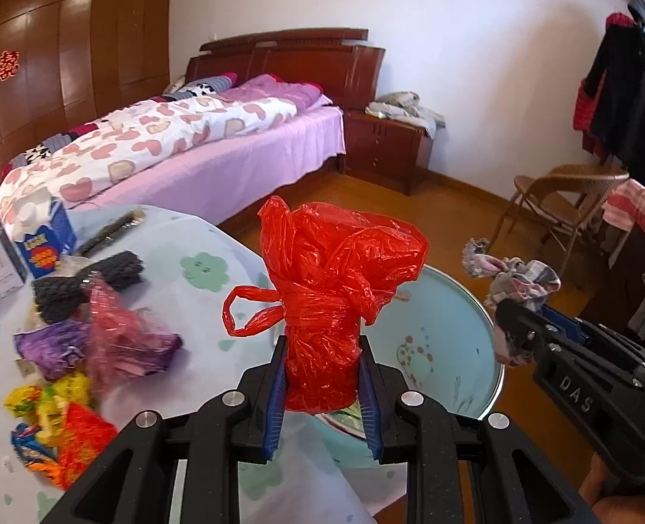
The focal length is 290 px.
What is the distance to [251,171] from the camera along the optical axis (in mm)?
1259

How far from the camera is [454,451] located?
53 millimetres

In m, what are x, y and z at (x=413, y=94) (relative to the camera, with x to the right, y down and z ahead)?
(0.609, -1.130, 1.649)

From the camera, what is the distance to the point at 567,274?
1.292 meters

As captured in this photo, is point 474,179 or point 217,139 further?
point 474,179

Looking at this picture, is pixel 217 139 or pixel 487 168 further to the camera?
pixel 487 168

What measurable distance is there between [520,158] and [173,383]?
7.273 feet

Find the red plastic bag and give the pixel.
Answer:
(336,293)

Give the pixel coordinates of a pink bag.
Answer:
(124, 340)

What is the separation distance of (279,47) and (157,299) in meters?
2.383

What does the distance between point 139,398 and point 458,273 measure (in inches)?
52.39

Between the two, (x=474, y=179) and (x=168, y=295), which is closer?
(x=168, y=295)

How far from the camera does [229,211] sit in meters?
1.239

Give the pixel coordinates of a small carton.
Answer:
(42, 242)

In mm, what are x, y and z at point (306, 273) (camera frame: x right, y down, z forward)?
(-6, 4, 105)

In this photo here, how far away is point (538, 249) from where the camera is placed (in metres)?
1.463

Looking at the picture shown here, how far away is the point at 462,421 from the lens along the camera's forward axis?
69mm

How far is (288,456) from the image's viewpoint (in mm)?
162

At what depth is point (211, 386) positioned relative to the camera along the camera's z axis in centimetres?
18.1

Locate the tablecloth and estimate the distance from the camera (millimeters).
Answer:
(209, 303), 242 millimeters

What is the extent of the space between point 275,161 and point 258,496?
1411 mm
